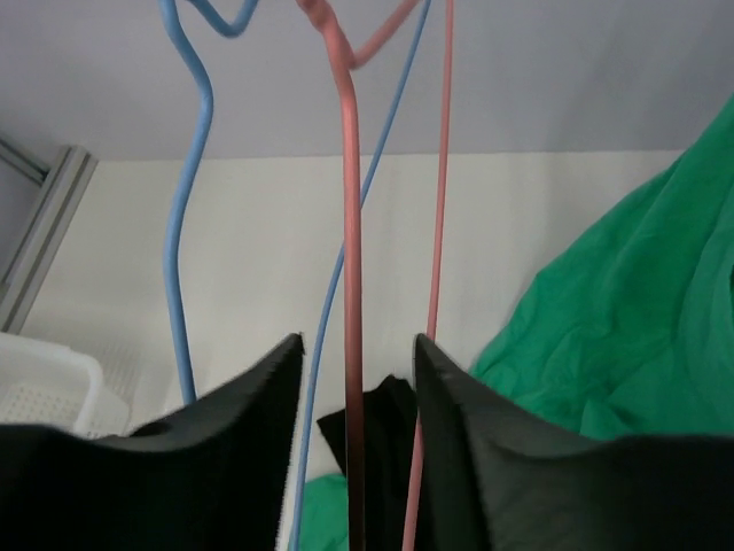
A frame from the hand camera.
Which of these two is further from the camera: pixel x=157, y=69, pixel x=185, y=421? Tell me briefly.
It would be pixel x=157, y=69.

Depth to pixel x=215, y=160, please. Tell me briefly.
That's 69.0 centimeters.

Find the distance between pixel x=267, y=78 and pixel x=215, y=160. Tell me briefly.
Straight line: 20.7 centimeters.

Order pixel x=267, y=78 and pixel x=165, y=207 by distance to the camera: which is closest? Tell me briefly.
Pixel x=267, y=78 sits closer.

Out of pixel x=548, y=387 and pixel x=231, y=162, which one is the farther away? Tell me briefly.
That would be pixel x=231, y=162.

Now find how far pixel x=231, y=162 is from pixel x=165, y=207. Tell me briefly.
Looks like 11.8 centimeters.

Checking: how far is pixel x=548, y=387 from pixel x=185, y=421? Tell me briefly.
About 41.4 centimeters.

